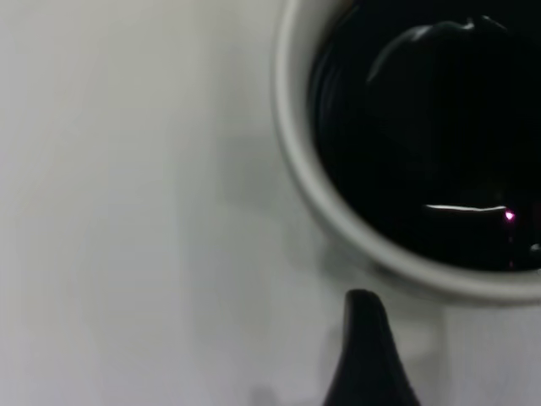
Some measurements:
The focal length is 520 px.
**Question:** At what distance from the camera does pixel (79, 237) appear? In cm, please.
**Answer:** around 20.5 centimeters

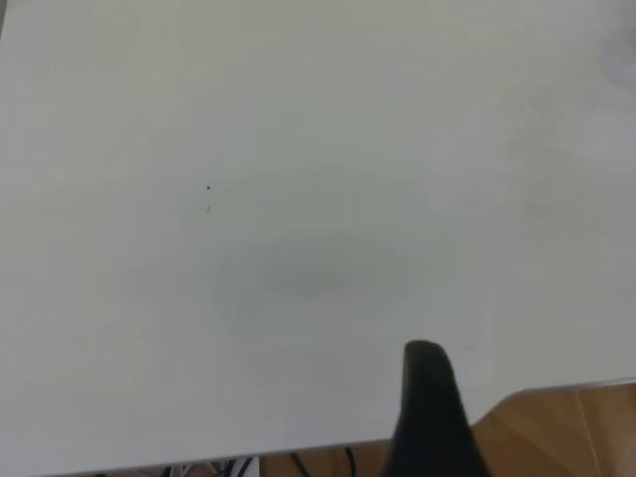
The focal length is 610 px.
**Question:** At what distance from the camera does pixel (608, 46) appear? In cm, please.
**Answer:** around 57.9 centimeters

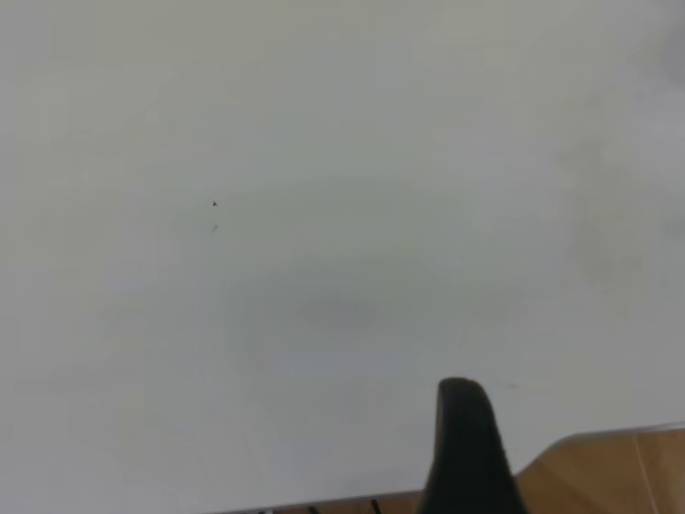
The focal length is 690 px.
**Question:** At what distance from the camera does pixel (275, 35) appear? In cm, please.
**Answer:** around 60.7 centimeters

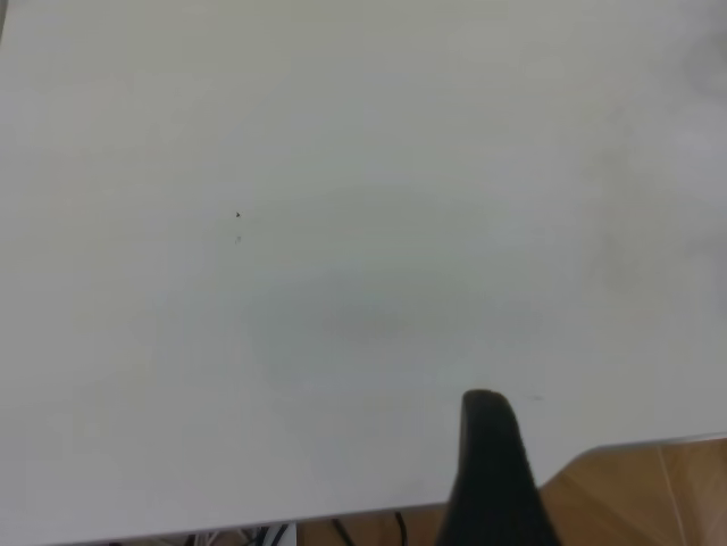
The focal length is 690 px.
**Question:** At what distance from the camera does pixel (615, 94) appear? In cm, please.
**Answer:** around 56.7 centimeters

